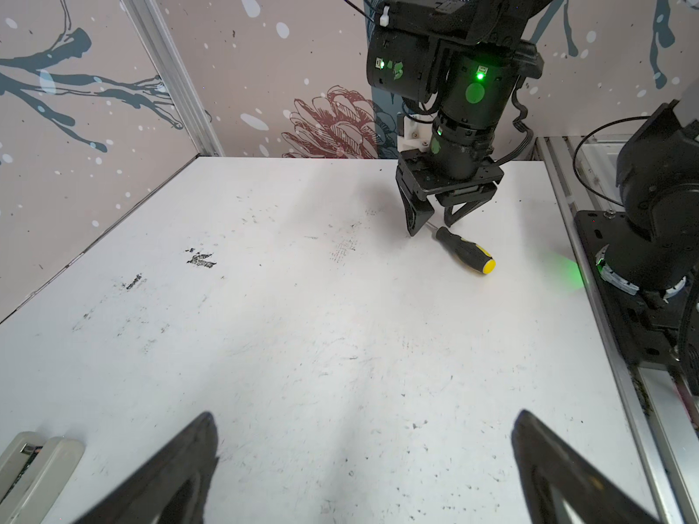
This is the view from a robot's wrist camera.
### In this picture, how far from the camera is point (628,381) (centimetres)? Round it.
around 24 cm

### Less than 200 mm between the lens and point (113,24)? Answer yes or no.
no

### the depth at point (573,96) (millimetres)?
around 465 mm

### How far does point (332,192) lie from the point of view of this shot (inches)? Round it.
around 20 in

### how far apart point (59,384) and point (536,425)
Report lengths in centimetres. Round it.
around 44 cm

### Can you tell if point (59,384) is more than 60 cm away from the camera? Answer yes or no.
no

